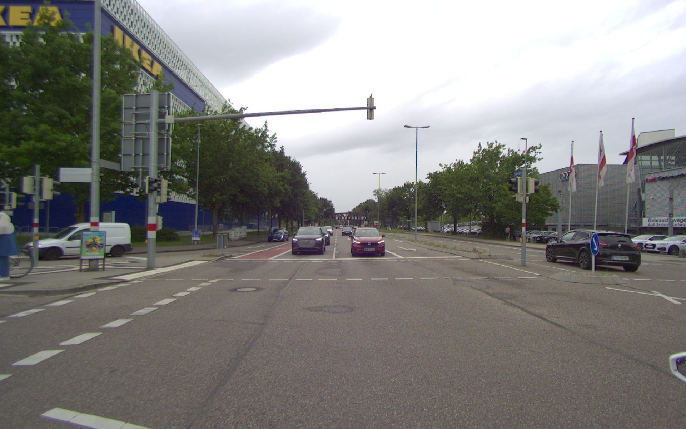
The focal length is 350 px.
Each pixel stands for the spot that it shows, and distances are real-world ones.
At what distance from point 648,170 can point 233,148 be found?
160 feet

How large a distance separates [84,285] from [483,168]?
43.3 metres

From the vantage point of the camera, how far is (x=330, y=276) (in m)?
10.1

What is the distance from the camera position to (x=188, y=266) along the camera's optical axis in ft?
41.2

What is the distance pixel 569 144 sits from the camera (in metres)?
30.5

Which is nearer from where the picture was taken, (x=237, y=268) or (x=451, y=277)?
(x=451, y=277)

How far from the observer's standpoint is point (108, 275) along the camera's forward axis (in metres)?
9.77

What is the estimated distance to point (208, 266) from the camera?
40.5 ft

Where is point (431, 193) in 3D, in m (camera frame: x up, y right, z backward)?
(3.94, 14.86, -61.24)

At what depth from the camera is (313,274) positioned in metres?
10.4

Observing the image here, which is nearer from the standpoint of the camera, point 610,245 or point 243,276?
point 243,276

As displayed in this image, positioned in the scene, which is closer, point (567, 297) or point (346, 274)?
point (567, 297)

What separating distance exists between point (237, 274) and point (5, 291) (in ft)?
16.2

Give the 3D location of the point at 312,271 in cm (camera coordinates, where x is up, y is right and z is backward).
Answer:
(-166, -104, -1111)

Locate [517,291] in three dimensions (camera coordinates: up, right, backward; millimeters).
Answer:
(-1599, 3829, -7823)

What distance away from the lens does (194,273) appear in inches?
414

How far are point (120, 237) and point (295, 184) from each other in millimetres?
48175

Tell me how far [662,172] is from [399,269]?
154ft

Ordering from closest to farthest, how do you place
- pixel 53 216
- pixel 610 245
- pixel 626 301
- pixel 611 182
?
pixel 626 301 < pixel 610 245 < pixel 53 216 < pixel 611 182

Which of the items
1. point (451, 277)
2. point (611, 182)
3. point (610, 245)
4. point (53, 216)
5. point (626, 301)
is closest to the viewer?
point (626, 301)

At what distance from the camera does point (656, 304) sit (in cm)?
660

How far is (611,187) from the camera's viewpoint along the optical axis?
56.8 m

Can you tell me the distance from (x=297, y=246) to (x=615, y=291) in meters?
14.9
